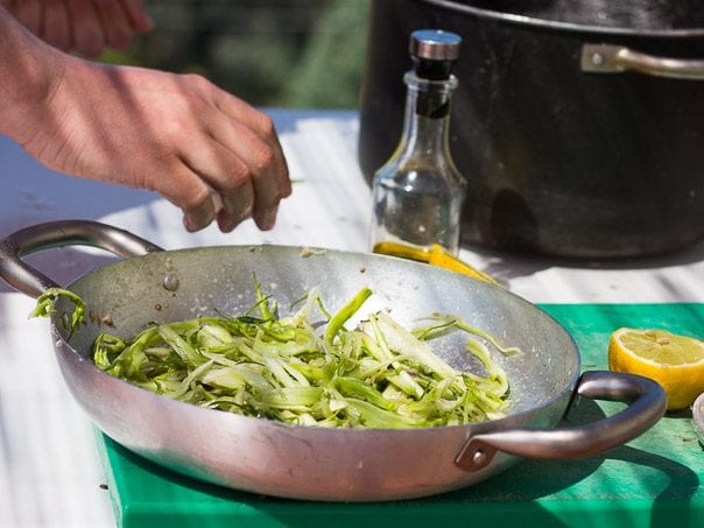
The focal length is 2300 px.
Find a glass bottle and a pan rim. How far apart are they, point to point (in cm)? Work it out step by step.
Glass bottle: pixel (423, 156), depth ≈ 147.9 cm
Pan rim: pixel (170, 402), depth ≈ 112.9 cm
Gap in the image plane ≈ 17.5 cm
Depth gap = 147.9 - 112.9 = 35.0 cm
Straight-line distance = sqrt(gap in the image plane^2 + depth gap^2) = sqrt(17.5^2 + 35.0^2) = 39.1 cm
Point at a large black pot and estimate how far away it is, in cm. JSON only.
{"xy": [576, 88], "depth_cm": 146.9}
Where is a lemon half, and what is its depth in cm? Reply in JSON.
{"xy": [663, 361], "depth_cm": 130.2}
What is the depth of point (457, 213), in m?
1.49
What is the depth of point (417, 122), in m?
1.47
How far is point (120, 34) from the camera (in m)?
1.66
